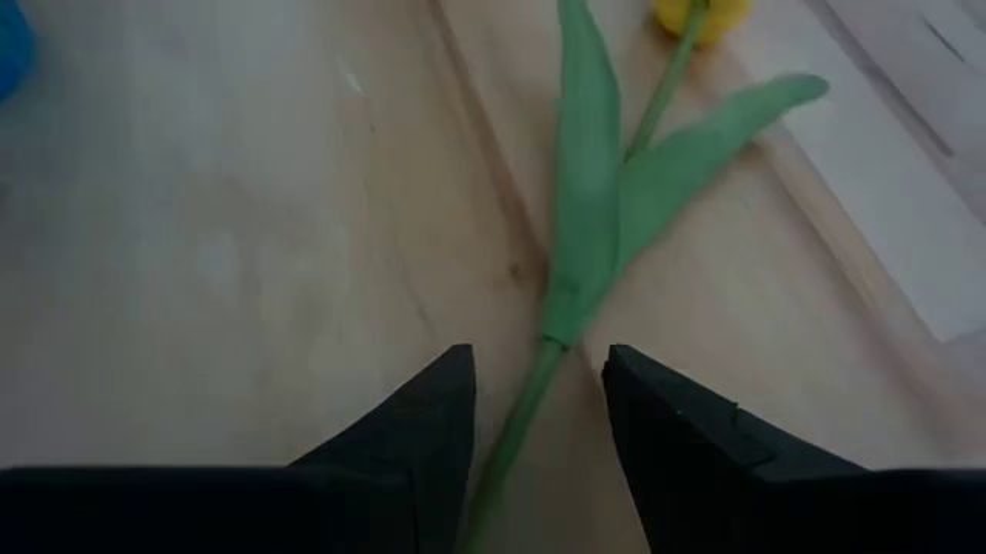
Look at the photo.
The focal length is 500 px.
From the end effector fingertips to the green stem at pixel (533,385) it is 5 millimeters.
